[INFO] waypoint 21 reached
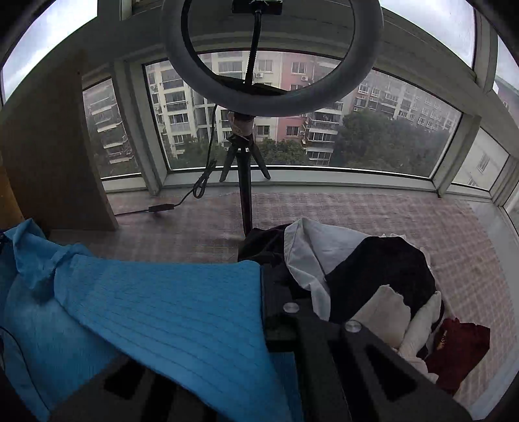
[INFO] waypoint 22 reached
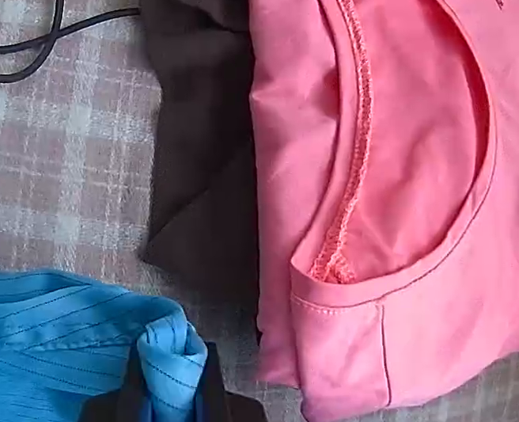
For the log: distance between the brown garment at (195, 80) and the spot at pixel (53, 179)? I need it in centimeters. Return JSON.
{"result_cm": 7.5}

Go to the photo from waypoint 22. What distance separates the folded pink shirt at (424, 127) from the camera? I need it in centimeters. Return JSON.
{"result_cm": 20.1}

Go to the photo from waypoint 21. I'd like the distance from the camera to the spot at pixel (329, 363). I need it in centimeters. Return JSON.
{"result_cm": 4.7}

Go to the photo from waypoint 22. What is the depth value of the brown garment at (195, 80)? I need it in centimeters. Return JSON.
{"result_cm": 20.8}

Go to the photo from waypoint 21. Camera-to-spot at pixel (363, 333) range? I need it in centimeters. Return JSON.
{"result_cm": 5.8}

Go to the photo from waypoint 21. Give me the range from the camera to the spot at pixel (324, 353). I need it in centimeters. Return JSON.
{"result_cm": 5.1}

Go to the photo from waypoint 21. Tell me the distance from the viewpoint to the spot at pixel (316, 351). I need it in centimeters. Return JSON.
{"result_cm": 5.2}

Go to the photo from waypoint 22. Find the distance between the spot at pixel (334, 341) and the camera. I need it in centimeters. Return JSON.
{"result_cm": 16.8}

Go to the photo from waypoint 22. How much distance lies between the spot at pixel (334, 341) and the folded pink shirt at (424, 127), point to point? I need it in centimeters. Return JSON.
{"result_cm": 9.8}

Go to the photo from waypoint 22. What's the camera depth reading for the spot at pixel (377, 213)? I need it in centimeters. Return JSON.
{"result_cm": 18.4}

